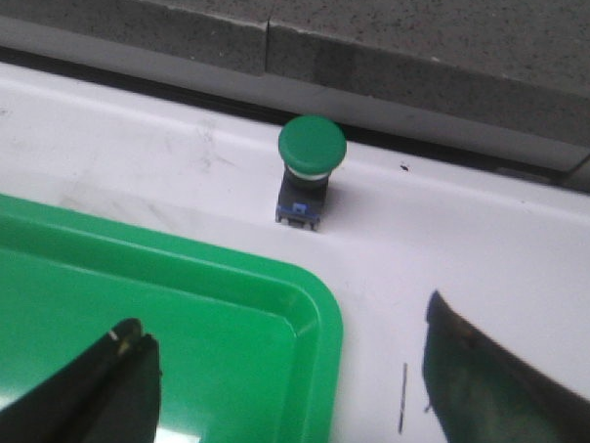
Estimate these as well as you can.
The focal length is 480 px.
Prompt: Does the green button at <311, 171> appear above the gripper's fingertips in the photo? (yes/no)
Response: Yes.

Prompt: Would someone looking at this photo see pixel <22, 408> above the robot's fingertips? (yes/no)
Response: No.

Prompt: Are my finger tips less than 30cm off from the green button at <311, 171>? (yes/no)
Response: Yes.

